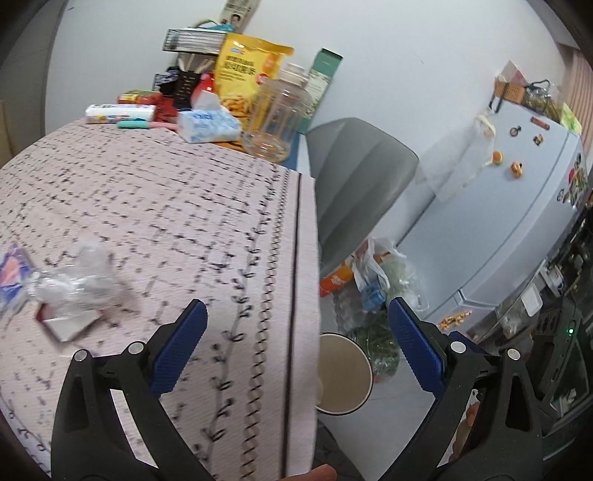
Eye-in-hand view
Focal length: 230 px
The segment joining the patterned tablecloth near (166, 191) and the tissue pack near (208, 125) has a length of 21.9 cm.
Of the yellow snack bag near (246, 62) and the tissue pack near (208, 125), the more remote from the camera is the yellow snack bag.
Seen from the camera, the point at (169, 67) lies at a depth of 64.5 cm.
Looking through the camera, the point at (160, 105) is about 47.1 cm away.
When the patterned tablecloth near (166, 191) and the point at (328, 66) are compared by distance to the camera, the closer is the patterned tablecloth near (166, 191).
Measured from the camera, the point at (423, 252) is 101.7 cm away.
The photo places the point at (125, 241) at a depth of 20.4 cm.
